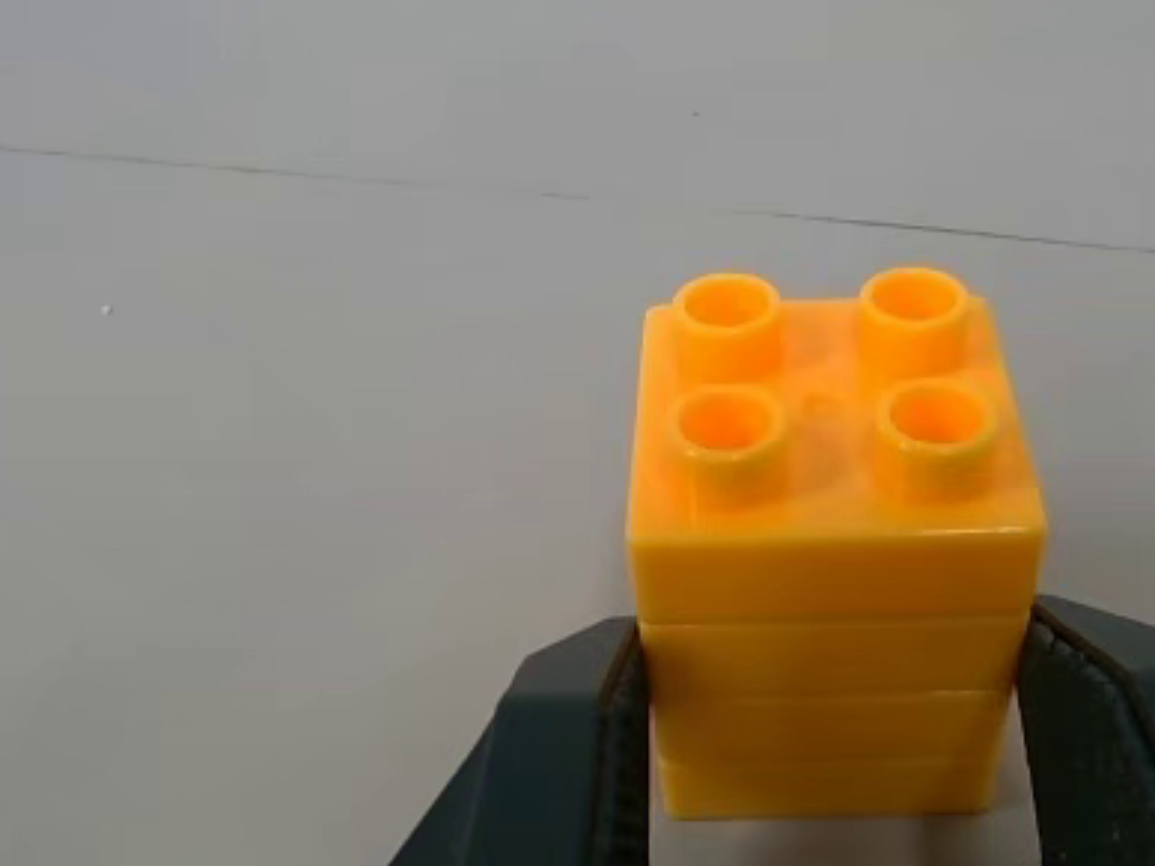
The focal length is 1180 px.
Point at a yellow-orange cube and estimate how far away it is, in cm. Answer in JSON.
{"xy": [829, 540], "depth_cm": 8.6}
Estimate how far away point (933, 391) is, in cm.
9.0
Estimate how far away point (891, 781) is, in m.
0.103
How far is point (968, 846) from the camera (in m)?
0.102
